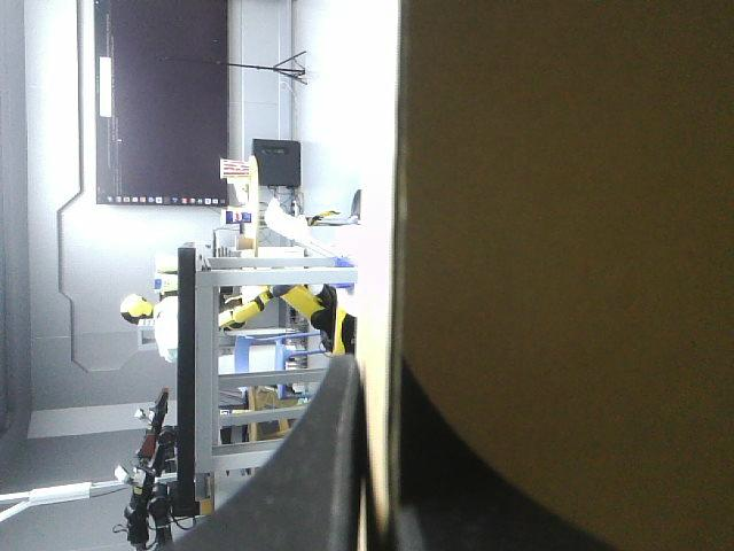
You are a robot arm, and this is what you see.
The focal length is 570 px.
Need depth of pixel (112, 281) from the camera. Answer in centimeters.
490.2 cm.
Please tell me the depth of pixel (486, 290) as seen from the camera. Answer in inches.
3.7 in.
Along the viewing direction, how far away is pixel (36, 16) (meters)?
4.626 m.
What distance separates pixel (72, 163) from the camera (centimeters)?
475.8 cm.
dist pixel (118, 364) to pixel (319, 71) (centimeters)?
311.3 cm.
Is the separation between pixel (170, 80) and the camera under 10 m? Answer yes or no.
Yes.
